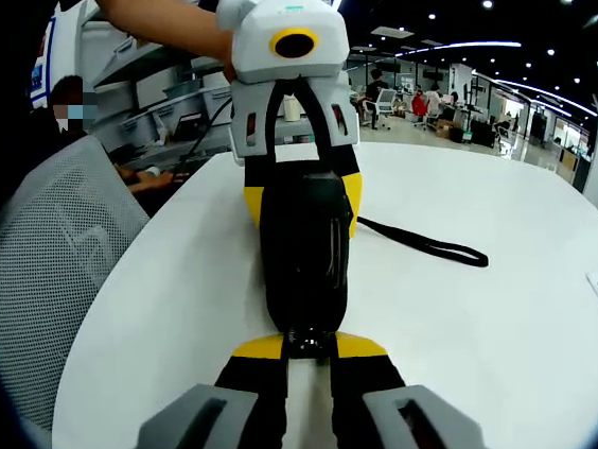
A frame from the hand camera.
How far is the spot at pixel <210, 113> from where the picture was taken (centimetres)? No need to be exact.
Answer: 107 centimeters
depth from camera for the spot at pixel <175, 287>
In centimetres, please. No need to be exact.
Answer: 16 centimeters
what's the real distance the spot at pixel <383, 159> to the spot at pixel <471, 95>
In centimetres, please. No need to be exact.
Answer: 513 centimeters
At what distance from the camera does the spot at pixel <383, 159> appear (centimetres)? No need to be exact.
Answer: 37 centimeters
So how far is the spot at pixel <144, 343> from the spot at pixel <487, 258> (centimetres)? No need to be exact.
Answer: 30 centimeters
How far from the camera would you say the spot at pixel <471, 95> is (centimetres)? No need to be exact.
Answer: 309 centimeters
